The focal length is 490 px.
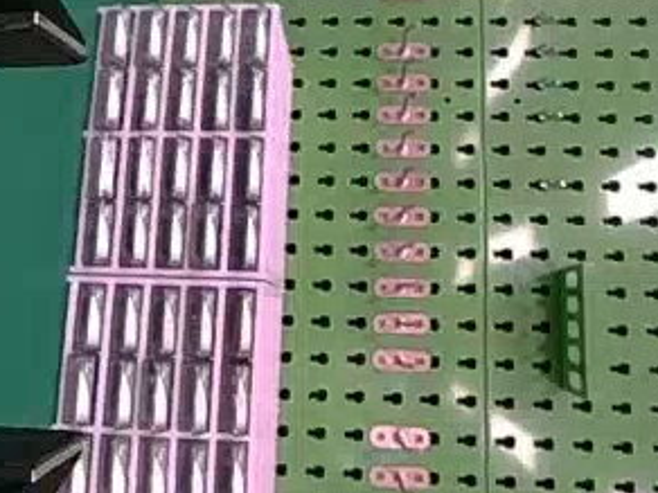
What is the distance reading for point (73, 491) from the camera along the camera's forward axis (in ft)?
1.654

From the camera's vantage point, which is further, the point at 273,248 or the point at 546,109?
the point at 546,109

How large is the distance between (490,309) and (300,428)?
30.1 cm

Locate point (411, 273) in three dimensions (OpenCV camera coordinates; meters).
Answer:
(0.113, 0.037, 0.673)

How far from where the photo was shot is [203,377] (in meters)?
0.508

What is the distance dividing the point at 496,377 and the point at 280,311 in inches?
11.84

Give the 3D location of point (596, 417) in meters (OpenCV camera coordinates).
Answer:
(0.348, 0.224, 0.634)

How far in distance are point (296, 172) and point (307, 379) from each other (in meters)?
0.291

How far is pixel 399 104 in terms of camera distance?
707mm

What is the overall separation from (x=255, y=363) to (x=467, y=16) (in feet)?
1.913

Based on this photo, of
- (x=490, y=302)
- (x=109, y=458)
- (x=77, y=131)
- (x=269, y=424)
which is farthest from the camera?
(x=490, y=302)

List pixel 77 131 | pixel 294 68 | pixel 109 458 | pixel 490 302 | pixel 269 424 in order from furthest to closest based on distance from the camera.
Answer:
1. pixel 294 68
2. pixel 490 302
3. pixel 269 424
4. pixel 77 131
5. pixel 109 458

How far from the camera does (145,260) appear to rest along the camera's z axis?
539mm

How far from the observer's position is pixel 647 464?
24.51 inches

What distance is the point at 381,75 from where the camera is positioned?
71.6 centimetres

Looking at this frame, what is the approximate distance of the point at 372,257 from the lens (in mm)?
678

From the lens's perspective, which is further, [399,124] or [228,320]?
[399,124]

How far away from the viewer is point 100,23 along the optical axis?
1.926 ft

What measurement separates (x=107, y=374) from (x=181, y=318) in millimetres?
100

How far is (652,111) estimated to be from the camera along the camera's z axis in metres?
0.688

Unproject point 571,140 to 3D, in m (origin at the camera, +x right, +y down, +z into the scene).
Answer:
(0.341, -0.149, 0.688)

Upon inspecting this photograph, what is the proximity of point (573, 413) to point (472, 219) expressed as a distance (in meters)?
0.288
